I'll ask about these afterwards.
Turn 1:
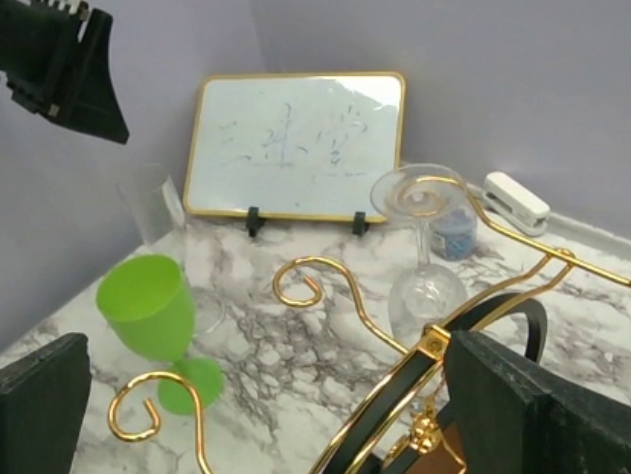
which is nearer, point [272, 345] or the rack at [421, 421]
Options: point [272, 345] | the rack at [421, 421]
the rack at [421, 421]
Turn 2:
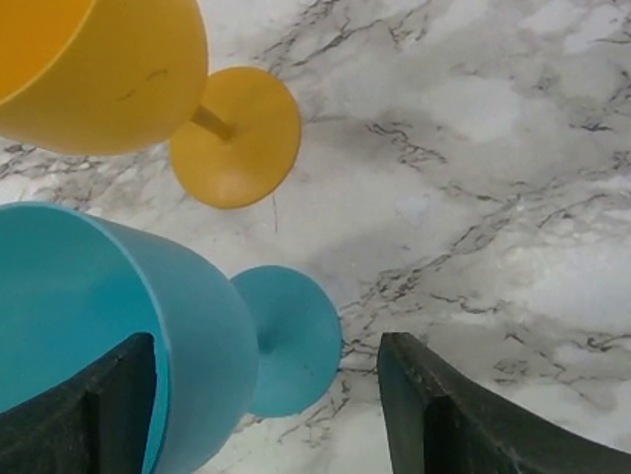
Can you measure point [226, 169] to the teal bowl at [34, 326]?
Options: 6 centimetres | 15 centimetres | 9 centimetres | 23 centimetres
15 centimetres
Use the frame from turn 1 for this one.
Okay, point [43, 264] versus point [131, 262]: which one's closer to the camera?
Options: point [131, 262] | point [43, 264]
point [131, 262]
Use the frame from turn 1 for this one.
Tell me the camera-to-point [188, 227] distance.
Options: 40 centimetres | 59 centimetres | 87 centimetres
87 centimetres
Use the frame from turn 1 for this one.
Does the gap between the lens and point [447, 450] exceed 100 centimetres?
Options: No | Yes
No
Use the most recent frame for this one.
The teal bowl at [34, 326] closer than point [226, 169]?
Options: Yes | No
Yes
